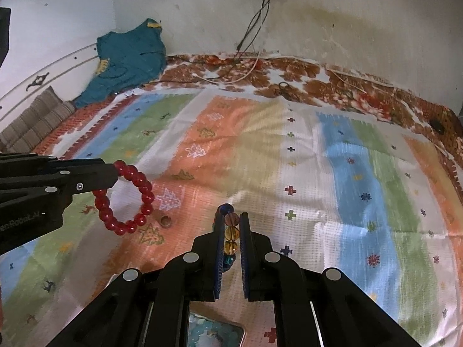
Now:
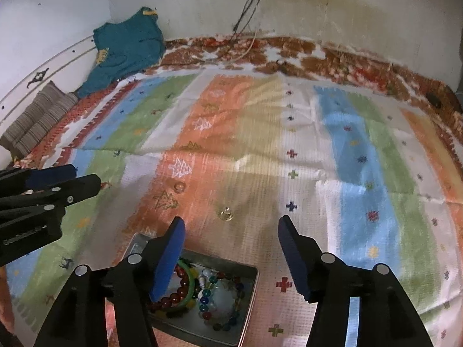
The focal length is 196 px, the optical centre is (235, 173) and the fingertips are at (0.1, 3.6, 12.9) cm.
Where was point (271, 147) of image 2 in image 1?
[268, 182]
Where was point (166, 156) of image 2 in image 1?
[155, 185]
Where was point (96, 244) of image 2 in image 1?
[76, 273]
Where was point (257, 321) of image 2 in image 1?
out of view
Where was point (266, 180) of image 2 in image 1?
[260, 220]
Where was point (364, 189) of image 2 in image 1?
[366, 230]
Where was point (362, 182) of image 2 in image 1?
[364, 222]
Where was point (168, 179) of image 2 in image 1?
[155, 212]
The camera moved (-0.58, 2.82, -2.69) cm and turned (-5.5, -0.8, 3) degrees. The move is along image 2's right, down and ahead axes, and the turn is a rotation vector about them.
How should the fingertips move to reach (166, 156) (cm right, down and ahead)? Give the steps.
In image 1: (155, 185)
Lens distortion: too large to triangulate
Depth ~ 33.9 cm
Right of the camera ~ -12.4 cm
Down from the camera ~ -3.2 cm
Offset = (right, down, depth) - fingertips = (-12.4, -3.2, 33.9) - (0.1, 3.6, 12.9) = (-12.5, -6.8, 21.0) cm
Is that point where the fingertips would close? no
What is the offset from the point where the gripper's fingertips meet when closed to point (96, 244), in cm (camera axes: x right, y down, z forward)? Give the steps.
In image 1: (76, 273)
Lens distortion: too large to triangulate
Depth ~ 22.6 cm
Right of the camera ~ -20.8 cm
Down from the camera ~ 10.7 cm
Offset = (right, down, depth) - fingertips = (-20.8, 10.7, 22.6) - (0.1, 3.6, 12.9) = (-20.9, 7.1, 9.7) cm
Is that point where the fingertips would close? no
